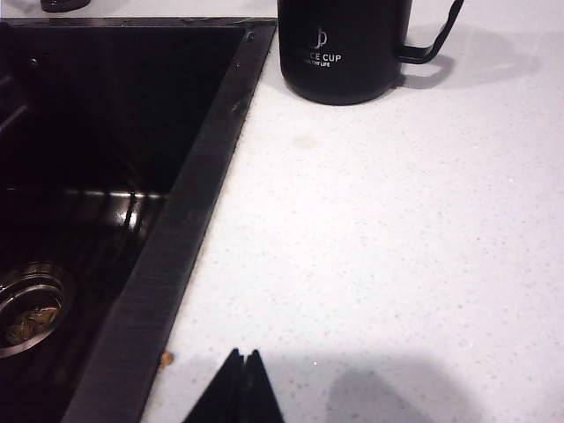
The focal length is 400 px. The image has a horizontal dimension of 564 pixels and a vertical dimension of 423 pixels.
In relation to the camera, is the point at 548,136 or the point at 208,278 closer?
the point at 208,278

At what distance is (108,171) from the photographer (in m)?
0.480

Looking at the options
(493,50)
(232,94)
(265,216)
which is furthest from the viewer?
(493,50)

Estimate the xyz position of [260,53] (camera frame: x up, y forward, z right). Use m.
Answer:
(0.125, 0.321, -0.021)

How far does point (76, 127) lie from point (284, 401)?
41.2 cm

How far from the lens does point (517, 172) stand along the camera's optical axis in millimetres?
210

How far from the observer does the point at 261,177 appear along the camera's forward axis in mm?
218

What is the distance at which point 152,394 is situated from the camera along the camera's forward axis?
0.449 feet

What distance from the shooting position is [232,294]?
0.165 metres

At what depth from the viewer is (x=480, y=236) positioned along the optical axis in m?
0.181

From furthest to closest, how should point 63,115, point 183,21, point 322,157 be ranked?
point 63,115, point 183,21, point 322,157

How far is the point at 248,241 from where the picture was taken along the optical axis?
0.607 ft

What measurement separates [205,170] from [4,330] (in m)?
0.344

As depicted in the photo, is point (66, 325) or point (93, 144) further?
point (93, 144)

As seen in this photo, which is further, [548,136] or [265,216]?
[548,136]

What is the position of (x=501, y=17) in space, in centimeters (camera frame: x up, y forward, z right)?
(17.2, 35.9, 19.2)

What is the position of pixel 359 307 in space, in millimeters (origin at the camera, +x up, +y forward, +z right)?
(-39, 159, 28)

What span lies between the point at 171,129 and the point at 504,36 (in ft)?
1.061

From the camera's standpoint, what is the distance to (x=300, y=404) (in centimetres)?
13.3

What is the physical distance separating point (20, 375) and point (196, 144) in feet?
0.933

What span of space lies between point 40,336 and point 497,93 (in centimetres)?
43.8

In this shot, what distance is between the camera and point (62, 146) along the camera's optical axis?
0.460m

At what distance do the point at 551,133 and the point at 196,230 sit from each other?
0.679ft
